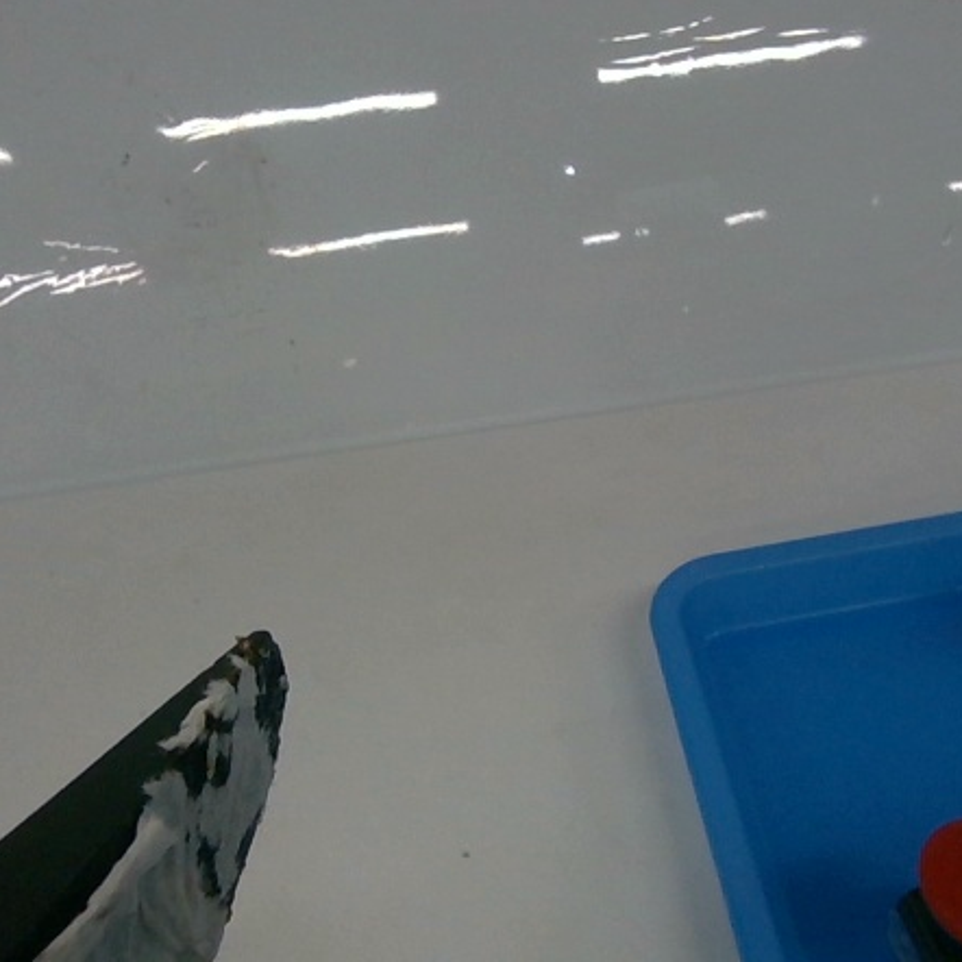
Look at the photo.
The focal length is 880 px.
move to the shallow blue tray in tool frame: right: 10.6 cm; down: 20.2 cm; forward: 21.2 cm
